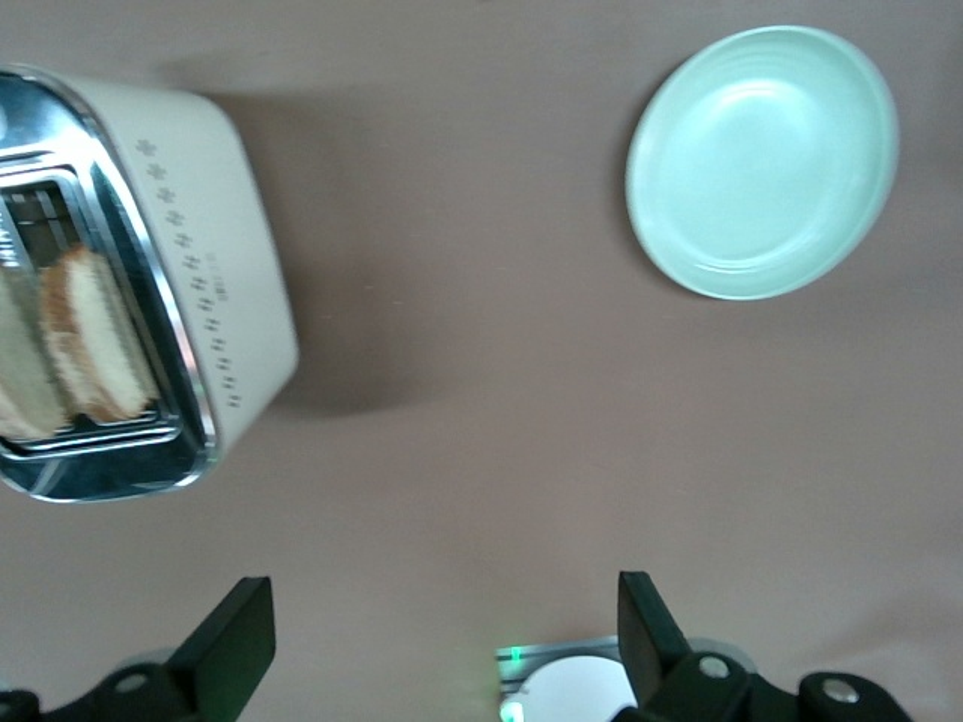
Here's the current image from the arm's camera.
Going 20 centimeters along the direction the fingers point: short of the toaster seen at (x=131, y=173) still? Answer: nope
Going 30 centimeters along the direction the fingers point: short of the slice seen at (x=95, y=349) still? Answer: nope
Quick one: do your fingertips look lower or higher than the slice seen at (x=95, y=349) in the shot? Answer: The fingertips are lower in the shot.
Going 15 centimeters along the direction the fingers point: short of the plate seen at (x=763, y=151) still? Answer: yep
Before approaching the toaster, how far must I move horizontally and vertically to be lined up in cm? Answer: The offset is 18.0 centimeters left and 15.3 centimeters up.
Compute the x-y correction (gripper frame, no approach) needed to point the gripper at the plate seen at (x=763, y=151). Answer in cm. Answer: Aligning the claw with the plate seen at (x=763, y=151) in the end effector's frame takes 22.7 centimeters right and 20.5 centimeters up.
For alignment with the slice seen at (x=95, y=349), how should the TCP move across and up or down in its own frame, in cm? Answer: The sideways and vertical offset from the gripper's axis to the slice seen at (x=95, y=349) is 19.8 centimeters left and 5.9 centimeters up.
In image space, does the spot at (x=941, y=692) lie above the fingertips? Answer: Nope.
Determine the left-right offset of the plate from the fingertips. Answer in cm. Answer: Roughly 22.7 centimeters right for the plate.
